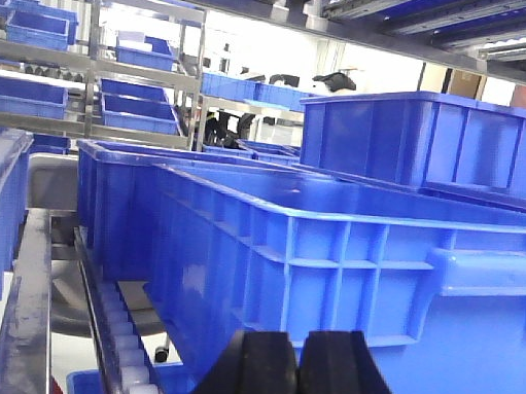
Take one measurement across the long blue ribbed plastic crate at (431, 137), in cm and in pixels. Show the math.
Physical size ≈ 15.0 cm
Edge pixels: (429, 180), (434, 94)
Size in the image = √((434 - 429)² + (180 - 94)²) = 86 px
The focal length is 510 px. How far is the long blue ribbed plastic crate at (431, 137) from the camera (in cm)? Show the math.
Depth = focal length × physical size / size in the image = 510 × 15.0 / 86 = 89.0 cm
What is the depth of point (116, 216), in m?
0.631
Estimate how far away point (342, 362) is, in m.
0.099
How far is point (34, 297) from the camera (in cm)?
47.5
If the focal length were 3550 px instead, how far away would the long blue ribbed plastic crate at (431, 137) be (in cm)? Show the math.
Depth = focal length × physical size / size in the image = 3550 × 15.0 / 86 = 619.2 cm
